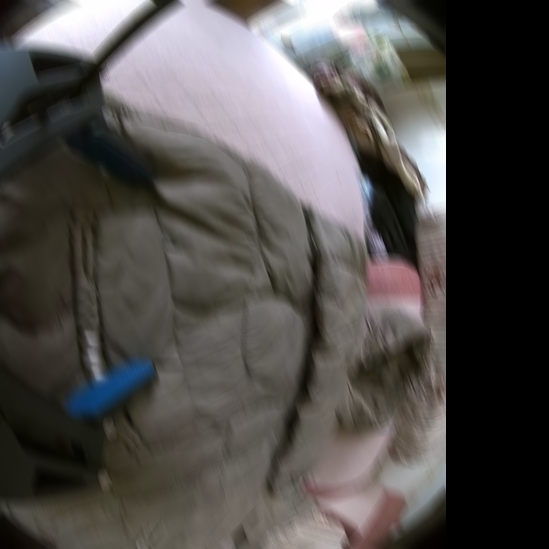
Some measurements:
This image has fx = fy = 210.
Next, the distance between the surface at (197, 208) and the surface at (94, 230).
5.4 centimetres.
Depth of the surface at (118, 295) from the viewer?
8.9 centimetres.
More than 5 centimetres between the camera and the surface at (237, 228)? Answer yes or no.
Yes.
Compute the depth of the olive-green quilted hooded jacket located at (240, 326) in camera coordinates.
12.7 centimetres.
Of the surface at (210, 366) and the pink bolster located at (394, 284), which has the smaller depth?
The surface at (210, 366).
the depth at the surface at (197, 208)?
10.7 centimetres.
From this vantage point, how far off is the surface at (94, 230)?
8.7 centimetres.
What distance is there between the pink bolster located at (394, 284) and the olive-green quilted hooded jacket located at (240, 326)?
50.6 centimetres.
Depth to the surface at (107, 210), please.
9.1 centimetres.
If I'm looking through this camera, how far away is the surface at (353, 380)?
33.6 centimetres.
